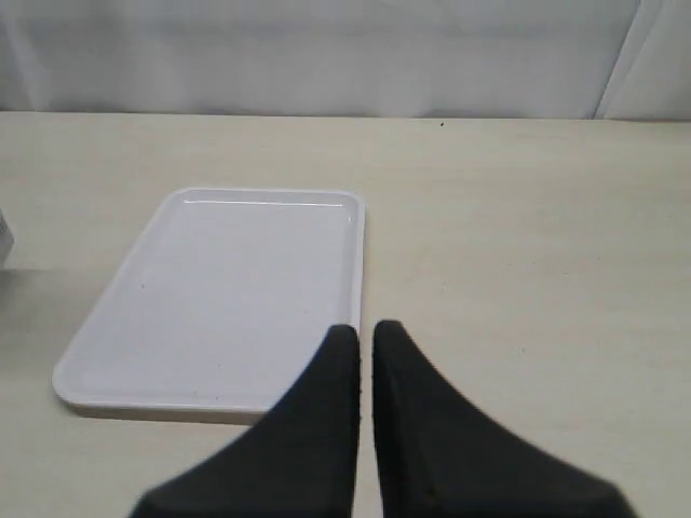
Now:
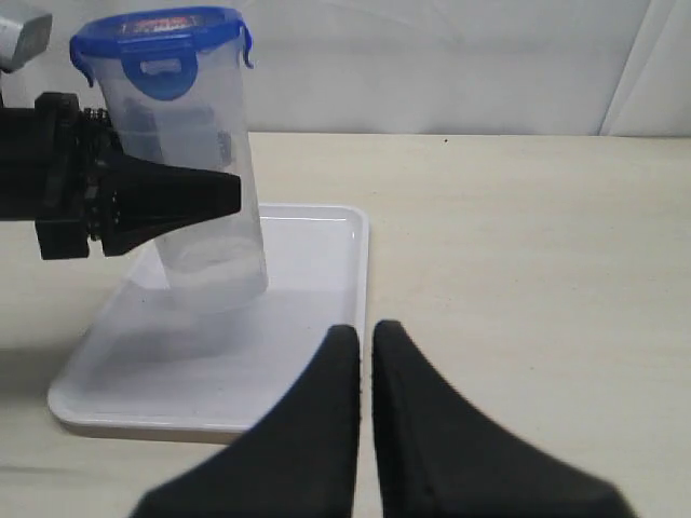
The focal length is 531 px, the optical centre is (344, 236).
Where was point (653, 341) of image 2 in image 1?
[642, 325]
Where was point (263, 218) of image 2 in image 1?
[263, 204]
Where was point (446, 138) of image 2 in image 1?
[443, 122]
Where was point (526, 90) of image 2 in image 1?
[523, 74]
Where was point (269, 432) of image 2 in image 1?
on the gripper
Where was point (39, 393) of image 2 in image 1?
[44, 374]
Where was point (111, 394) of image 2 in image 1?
[113, 376]
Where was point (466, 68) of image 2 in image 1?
[464, 52]
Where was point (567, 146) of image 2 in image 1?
[563, 130]
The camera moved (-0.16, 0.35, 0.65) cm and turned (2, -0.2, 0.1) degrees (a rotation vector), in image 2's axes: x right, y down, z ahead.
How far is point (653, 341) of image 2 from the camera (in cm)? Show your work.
In image 1: (642, 325)
Lens distortion: small
Without the rotation = (642, 325) rotated by (-2, 0.2, -0.1) degrees = (647, 344)
Disparity in x = 647 - 653 = -6 px, too small to triangulate
Estimated depth ≈ 39.0 cm
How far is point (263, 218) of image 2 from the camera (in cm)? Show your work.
In image 1: (263, 204)
Lens distortion: small
Without the rotation = (263, 204) rotated by (-2, 0.2, -0.1) degrees = (265, 223)
Disparity in y = 223 - 218 = 5 px, too small to triangulate
Estimated depth ≈ 52.4 cm
